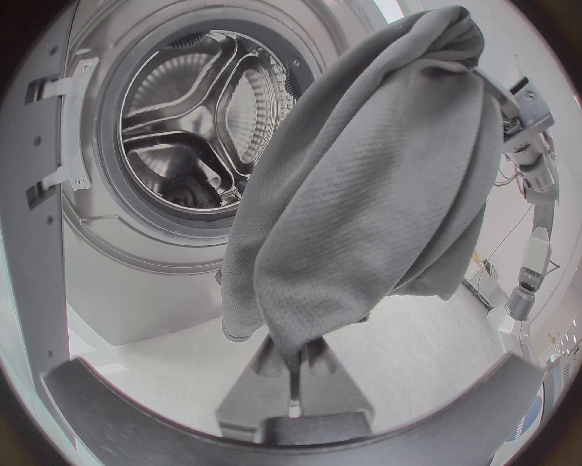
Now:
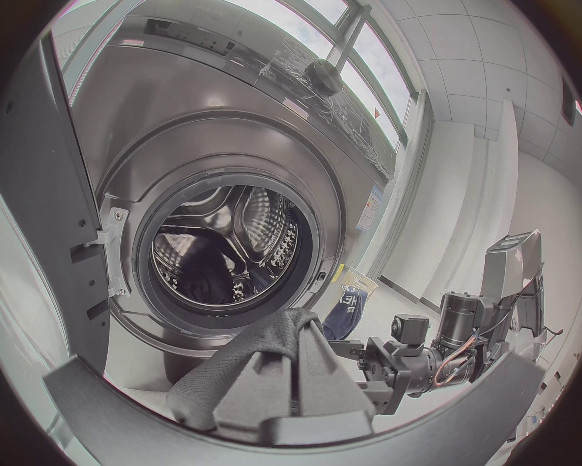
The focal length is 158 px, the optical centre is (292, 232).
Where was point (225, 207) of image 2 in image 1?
[207, 109]
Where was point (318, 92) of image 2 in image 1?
out of view
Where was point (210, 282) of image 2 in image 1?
[196, 193]
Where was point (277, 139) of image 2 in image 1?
out of view
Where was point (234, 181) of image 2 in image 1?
[235, 16]
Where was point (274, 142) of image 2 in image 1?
out of view
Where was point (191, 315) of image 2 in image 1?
[174, 218]
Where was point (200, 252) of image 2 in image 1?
[180, 166]
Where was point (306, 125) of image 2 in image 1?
out of view
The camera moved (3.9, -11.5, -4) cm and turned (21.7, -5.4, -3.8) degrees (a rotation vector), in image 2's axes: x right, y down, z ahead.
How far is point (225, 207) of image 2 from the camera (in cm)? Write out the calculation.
Match in image 1: (207, 109)
Lens distortion: too large to triangulate
Depth ≈ 45.5 cm
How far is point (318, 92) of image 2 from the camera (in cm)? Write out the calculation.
Match in image 1: out of view, so can't triangulate
Depth ≈ 17.7 cm
